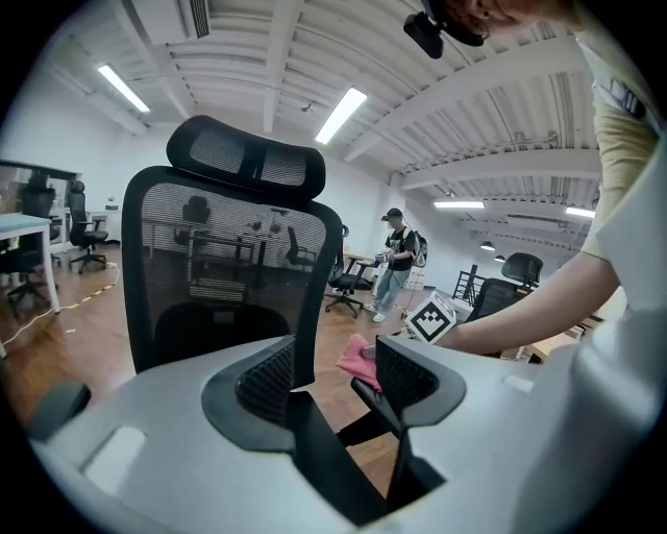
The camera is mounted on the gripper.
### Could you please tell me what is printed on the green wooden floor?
The floor is actually brown, with no clear print visible.

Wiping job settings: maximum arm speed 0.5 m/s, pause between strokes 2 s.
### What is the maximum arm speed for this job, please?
0.5 m/s

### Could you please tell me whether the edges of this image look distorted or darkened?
Yes, the wide-angle view bends straight lines, and the corners are black.

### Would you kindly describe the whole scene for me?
This is a wide-angle view of an office-like room with white walls, a white beamed ceiling and several black chairs. A mesh-backed chair stands directly ahead, and an arm reaches in from the right near a pink cloth and a device with a black-and-white square marker. Another person wearing a cap and a backpack stands in the background.

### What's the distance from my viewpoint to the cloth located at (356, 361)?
0.31 m.

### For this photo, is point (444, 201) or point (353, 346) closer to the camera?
Point (353, 346).

